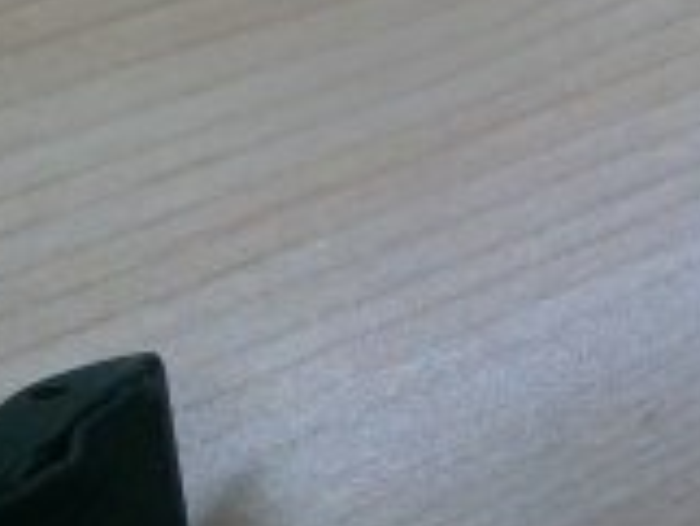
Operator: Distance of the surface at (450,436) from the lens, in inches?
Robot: Around 4.0 inches.
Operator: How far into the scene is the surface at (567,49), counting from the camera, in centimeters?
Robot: Around 12.6 centimeters.
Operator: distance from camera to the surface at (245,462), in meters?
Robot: Around 0.104 meters.
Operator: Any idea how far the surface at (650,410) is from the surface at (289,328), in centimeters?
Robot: Around 4.2 centimeters.
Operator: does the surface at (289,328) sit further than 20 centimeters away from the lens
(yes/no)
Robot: No.
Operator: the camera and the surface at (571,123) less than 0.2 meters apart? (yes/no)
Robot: Yes.
